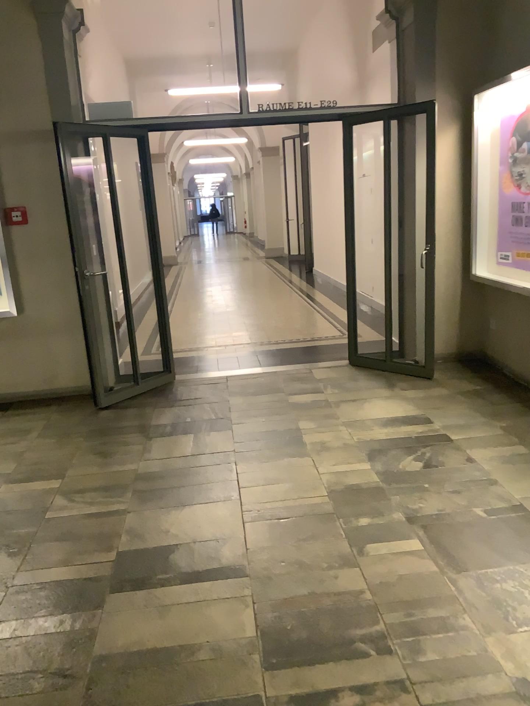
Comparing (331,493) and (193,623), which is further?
(331,493)

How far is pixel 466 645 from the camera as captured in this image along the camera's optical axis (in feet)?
6.45

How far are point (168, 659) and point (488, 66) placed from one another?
14.9 ft

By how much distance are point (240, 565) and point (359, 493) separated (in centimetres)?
81

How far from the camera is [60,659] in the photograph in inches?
79.4

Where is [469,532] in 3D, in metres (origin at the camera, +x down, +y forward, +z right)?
(0.83, 2.60, 0.91)

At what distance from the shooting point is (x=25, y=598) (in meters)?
2.36

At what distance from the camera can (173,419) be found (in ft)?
13.9

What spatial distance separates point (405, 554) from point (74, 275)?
3192mm

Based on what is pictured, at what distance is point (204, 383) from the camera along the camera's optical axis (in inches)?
196

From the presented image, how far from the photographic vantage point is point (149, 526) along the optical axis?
9.27ft

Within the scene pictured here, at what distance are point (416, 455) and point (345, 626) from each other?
149 cm

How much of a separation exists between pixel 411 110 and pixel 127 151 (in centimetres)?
234

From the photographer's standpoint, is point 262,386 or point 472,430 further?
point 262,386

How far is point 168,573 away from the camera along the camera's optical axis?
245 cm

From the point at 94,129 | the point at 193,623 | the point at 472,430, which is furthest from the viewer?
the point at 94,129

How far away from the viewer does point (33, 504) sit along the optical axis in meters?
3.11

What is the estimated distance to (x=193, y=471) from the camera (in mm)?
3379

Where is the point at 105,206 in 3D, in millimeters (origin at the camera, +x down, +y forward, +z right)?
(-1061, 4504, -1217)

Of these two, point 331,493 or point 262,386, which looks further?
point 262,386

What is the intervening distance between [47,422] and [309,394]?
198cm

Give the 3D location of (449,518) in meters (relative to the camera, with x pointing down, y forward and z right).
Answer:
(0.80, 2.72, 0.86)

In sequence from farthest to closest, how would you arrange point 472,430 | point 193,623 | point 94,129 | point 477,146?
point 477,146
point 94,129
point 472,430
point 193,623
